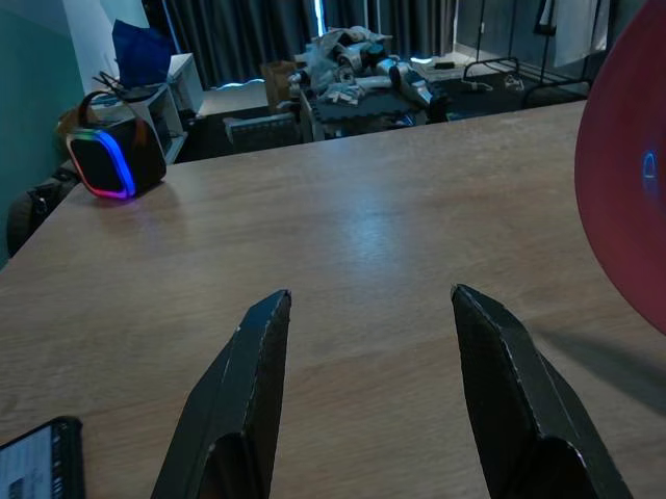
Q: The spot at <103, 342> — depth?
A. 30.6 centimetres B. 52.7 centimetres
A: A. 30.6 centimetres
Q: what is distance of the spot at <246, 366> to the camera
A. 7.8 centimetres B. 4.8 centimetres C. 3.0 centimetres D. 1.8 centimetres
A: A. 7.8 centimetres
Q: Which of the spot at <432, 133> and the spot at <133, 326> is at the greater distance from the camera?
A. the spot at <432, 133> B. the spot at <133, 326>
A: A. the spot at <432, 133>
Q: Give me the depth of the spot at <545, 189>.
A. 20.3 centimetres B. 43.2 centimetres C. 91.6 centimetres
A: B. 43.2 centimetres
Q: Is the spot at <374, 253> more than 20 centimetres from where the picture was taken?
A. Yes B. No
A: A. Yes
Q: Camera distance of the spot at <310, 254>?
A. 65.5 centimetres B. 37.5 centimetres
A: B. 37.5 centimetres
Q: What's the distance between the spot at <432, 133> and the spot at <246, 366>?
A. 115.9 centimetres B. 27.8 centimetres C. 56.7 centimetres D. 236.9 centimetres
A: C. 56.7 centimetres
